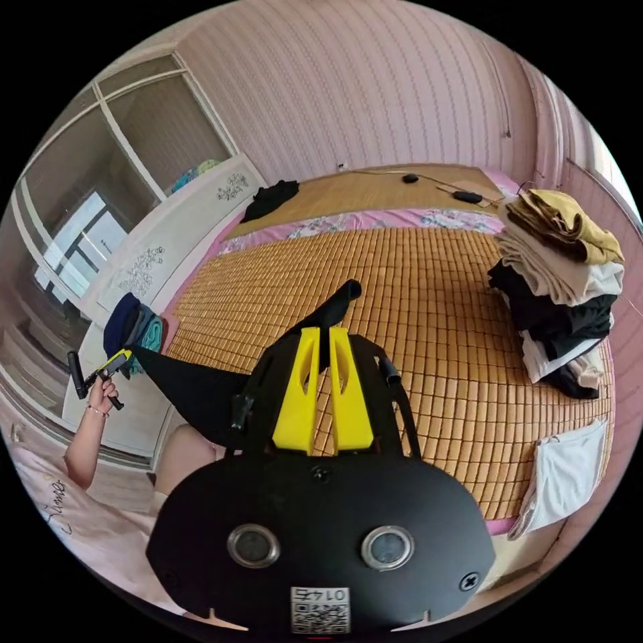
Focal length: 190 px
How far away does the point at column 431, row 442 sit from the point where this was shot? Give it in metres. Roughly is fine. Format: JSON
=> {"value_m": 0.29}
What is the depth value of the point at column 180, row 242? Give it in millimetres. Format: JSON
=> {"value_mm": 1079}
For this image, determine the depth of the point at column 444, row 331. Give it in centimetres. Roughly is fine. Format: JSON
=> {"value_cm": 40}
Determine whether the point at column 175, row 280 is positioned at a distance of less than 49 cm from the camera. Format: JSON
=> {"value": false}
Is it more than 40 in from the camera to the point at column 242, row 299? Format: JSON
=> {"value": false}
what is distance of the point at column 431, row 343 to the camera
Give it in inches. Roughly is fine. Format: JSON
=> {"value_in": 15}
